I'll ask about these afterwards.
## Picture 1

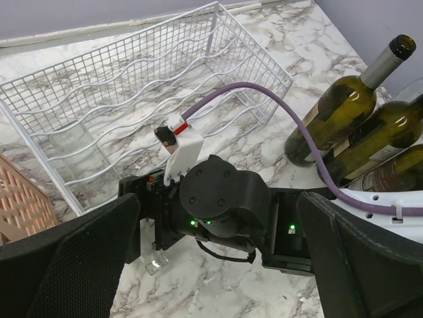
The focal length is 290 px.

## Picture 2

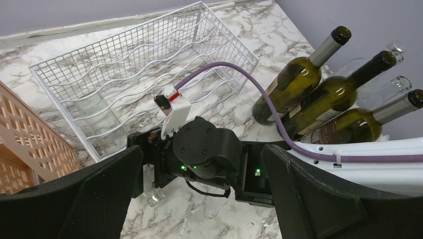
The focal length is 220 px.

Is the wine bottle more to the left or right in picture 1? Right.
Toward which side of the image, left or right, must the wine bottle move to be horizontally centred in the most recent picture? Left.
